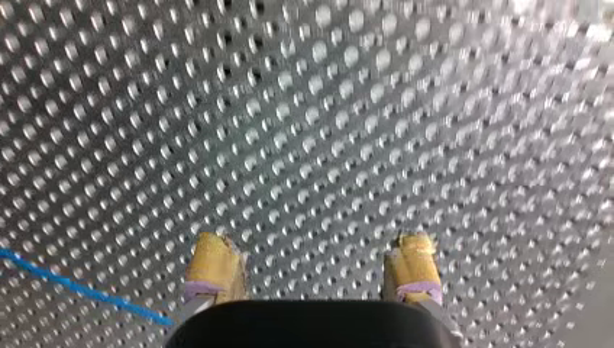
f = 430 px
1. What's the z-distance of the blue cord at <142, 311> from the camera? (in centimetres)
37.5 centimetres
